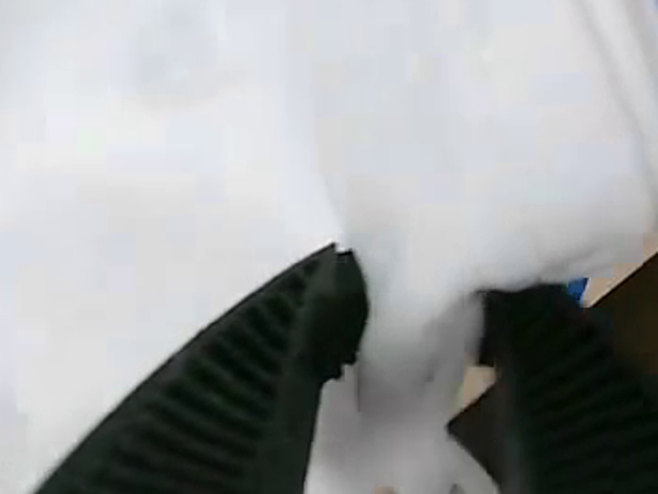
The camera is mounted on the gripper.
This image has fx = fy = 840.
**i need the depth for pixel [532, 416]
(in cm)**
9.6cm.

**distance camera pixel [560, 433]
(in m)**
0.093m.

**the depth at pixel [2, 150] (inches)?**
8.0in.

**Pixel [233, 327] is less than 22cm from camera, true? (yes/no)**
Yes.

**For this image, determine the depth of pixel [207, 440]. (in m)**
0.096m.

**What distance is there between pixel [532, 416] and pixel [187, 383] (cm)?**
4.0cm.

